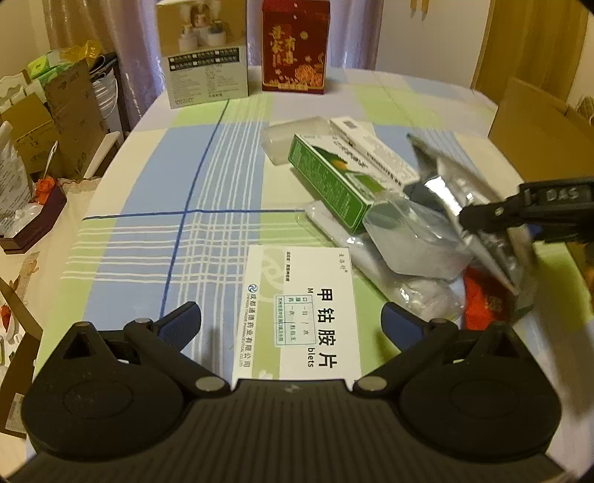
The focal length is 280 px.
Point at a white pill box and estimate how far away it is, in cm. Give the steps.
Location: (300, 315)
Edges: (240, 315), (356, 316)
Size in pixels = √((356 − 240)² + (316 − 315)²) = 116 px
True size ≈ 6.7 cm
Depth = focal length × true size / size in pixels = 280 × 6.7 / 116 = 16.2 cm
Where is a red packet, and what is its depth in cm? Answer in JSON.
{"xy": [486, 304], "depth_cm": 16.7}
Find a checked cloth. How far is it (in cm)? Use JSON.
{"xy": [167, 185], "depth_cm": 26.6}
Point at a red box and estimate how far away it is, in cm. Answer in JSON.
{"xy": [295, 48], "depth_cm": 36.0}
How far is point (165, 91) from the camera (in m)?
0.431
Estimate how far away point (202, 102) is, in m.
0.392
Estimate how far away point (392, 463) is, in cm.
3.5
